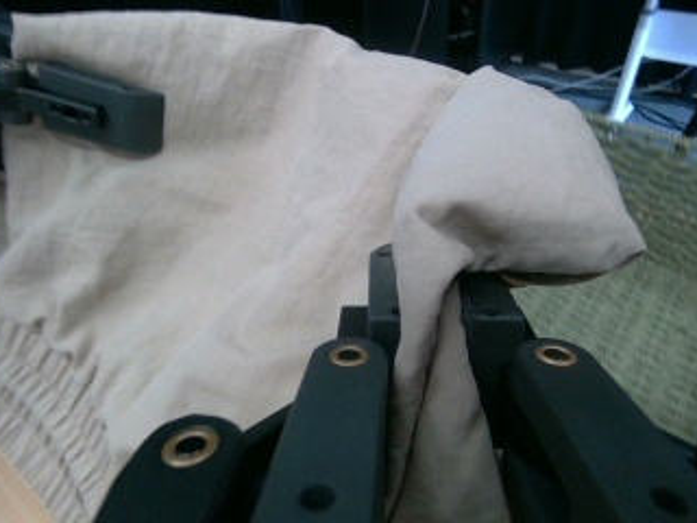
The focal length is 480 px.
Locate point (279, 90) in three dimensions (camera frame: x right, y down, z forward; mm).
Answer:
(-20, -51, 142)

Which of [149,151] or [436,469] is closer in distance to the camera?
[436,469]

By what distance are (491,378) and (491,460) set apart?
12 millimetres

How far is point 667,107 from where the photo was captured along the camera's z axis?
176.7 cm

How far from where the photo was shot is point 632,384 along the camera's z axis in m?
0.317

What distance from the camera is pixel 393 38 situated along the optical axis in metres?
1.568

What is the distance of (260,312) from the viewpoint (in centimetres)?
11.2

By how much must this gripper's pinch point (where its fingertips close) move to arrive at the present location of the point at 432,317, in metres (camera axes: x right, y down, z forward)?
(-0.003, 0.002, -0.037)

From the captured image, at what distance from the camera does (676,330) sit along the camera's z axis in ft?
1.134

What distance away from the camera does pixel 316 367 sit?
0.066 metres

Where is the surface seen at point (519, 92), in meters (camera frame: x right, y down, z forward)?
(0.036, -0.035, 0.096)

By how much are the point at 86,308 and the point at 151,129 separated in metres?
0.063

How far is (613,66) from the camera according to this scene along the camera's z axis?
198.5cm

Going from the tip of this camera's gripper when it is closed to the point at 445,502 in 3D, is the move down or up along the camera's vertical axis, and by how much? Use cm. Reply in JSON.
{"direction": "down", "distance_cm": 3.0}

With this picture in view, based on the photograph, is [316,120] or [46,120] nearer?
[316,120]

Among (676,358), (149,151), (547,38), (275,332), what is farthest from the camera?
(547,38)

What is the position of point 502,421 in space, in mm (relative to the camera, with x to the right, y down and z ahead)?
(24, 25, 73)

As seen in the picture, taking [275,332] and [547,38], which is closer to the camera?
[275,332]

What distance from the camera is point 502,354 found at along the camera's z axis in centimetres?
7.3

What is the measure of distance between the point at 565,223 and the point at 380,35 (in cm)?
166.0

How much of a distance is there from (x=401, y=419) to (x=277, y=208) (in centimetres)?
7.2

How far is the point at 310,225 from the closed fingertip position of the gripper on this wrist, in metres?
0.029

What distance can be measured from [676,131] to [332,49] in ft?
6.439

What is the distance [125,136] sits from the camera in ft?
0.556

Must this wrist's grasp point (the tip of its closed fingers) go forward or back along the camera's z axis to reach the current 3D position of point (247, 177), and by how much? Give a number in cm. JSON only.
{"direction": "forward", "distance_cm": 3.1}

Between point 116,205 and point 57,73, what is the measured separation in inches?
2.01

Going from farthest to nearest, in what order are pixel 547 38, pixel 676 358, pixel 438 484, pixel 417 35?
1. pixel 547 38
2. pixel 417 35
3. pixel 676 358
4. pixel 438 484
